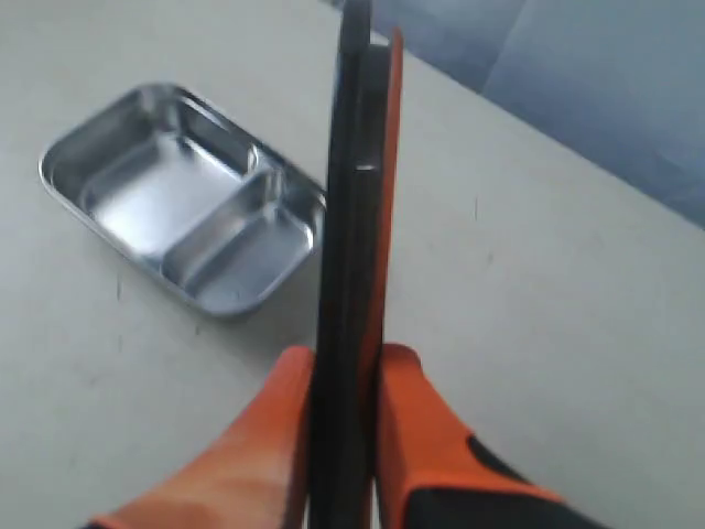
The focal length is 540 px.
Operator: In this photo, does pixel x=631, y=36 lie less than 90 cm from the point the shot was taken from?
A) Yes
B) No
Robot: A)
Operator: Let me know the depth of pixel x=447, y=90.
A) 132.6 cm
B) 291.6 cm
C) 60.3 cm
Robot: C)
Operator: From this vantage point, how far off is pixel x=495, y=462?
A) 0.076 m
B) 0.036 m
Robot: A)
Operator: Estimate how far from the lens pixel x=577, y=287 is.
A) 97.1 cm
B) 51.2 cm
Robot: B)
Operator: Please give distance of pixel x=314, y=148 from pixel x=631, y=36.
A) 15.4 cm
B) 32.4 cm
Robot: B)
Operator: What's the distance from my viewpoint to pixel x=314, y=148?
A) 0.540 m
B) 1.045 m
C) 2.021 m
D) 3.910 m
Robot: A)
